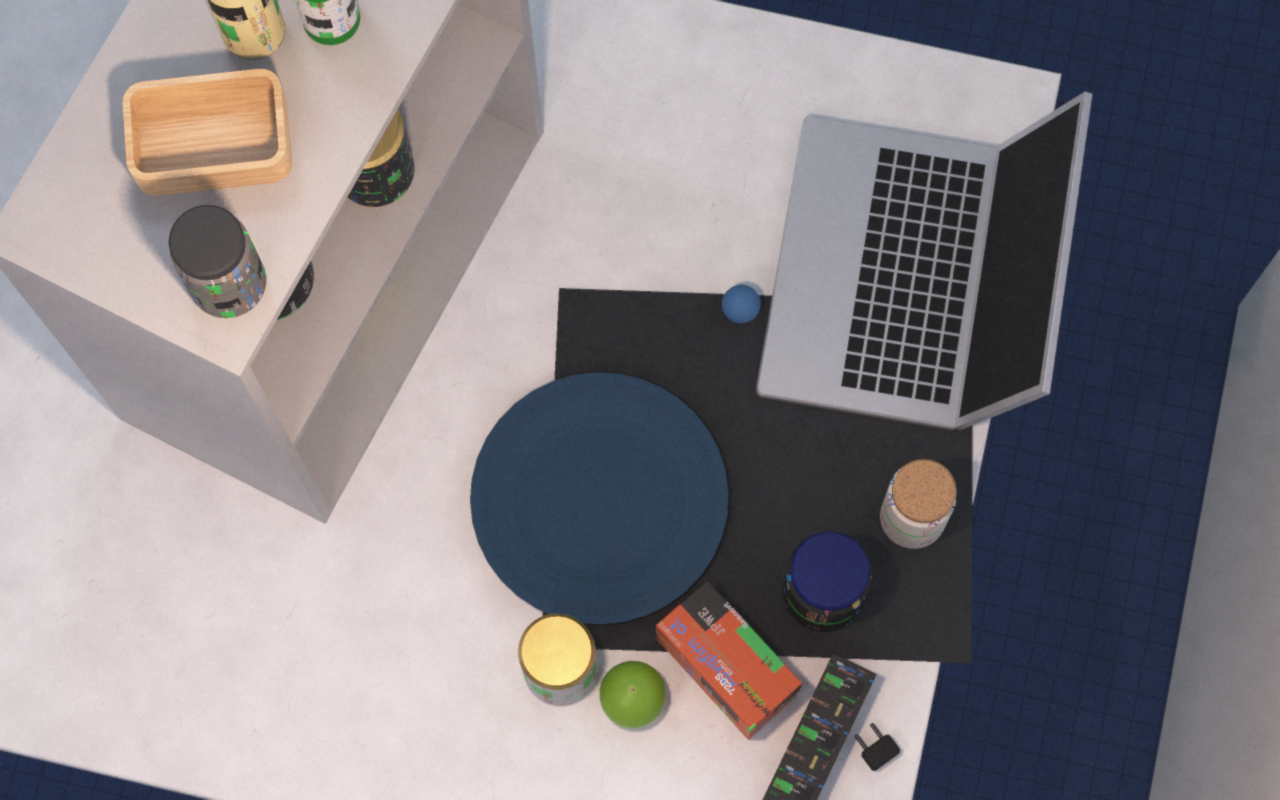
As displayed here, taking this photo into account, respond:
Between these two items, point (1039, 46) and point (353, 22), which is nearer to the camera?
point (353, 22)

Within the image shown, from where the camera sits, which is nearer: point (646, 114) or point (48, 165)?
point (48, 165)

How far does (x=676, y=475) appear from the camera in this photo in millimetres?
2584

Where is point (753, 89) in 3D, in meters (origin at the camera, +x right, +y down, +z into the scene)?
(0.120, -0.329, 2.703)

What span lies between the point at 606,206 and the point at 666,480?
303mm

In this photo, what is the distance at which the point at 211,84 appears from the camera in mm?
2089

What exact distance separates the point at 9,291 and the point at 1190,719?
1412 millimetres

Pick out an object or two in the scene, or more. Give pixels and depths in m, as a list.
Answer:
- ball (741, 303): 2.597 m
- tray (207, 132): 2.107 m

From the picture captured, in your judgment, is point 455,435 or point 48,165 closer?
point 48,165

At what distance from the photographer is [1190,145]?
3340 mm

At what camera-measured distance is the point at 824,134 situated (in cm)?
267.4

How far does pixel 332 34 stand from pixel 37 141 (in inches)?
27.53

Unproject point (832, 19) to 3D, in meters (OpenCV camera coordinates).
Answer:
(0.256, -0.506, 3.391)

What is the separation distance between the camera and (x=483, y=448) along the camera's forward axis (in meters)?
2.579

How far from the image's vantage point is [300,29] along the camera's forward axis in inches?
84.00

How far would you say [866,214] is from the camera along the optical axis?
2.650 metres

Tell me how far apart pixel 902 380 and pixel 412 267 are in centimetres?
51.8

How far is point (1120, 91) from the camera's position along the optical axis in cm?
336.1
